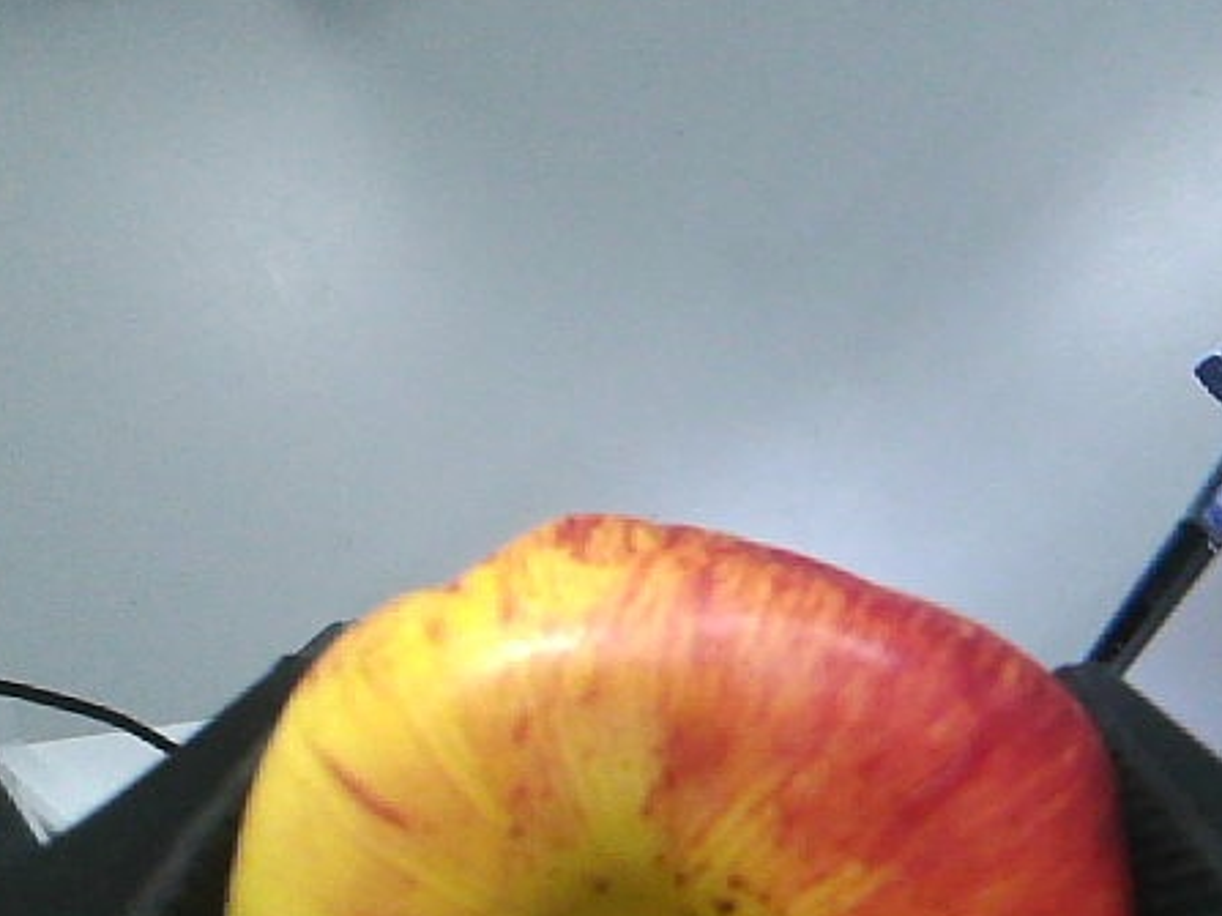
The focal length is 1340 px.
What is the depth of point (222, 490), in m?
1.29
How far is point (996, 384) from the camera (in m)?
1.26
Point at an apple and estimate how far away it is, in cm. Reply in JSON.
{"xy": [654, 821], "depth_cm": 8.6}
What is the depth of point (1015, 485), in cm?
122.1
